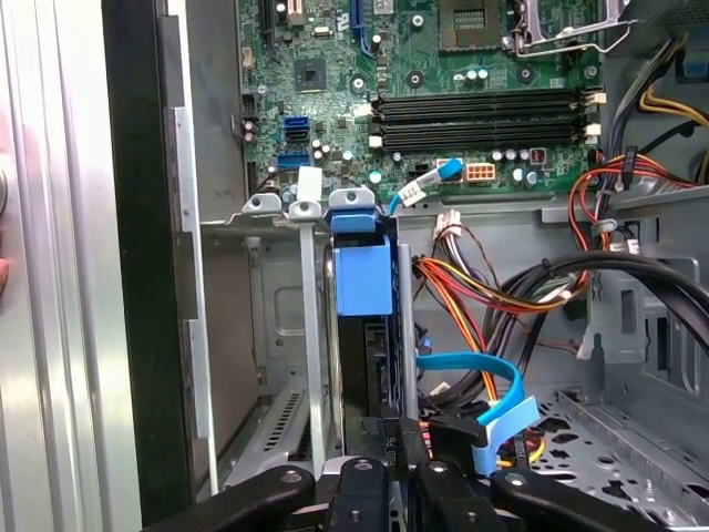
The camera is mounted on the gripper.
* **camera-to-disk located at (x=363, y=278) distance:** 17cm
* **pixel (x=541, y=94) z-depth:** 29cm
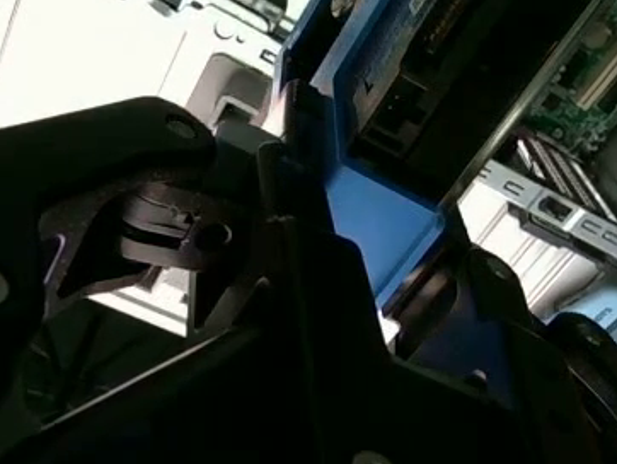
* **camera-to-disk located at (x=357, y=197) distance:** 13cm
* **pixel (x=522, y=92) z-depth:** 13cm
